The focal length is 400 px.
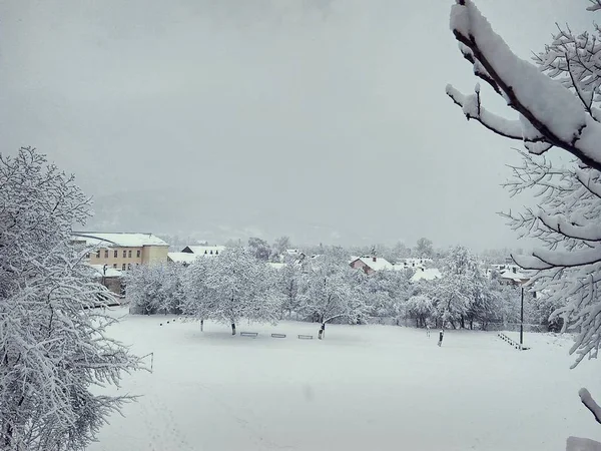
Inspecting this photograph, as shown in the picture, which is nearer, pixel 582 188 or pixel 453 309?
pixel 582 188

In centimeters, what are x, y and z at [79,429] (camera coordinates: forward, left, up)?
(719, 394, -363)

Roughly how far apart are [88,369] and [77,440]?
1393 mm

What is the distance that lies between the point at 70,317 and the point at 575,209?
7366 mm

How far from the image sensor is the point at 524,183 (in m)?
4.93

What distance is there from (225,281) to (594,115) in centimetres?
2754

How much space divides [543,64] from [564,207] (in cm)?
156

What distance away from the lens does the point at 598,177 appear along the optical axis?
11.6ft

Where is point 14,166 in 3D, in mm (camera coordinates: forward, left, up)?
(6344, 4501, 922)

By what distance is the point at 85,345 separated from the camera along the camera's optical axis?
250 inches

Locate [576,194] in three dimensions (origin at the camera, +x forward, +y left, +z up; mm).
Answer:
(4305, -2947, 326)

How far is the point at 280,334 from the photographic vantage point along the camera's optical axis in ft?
93.7

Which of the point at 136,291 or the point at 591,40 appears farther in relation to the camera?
the point at 136,291

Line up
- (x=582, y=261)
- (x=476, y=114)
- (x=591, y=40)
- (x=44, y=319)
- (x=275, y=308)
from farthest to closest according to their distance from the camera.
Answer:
(x=275, y=308) > (x=44, y=319) > (x=591, y=40) > (x=582, y=261) > (x=476, y=114)

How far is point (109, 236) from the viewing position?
2031 inches

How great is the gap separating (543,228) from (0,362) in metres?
6.93

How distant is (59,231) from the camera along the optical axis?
22.6 feet

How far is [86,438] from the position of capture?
7277 millimetres

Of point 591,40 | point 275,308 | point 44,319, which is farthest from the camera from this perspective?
point 275,308

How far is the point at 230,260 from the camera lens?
1172 inches

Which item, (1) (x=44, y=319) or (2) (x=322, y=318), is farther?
(2) (x=322, y=318)

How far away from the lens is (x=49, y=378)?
5168 mm

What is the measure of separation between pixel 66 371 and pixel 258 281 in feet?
77.1
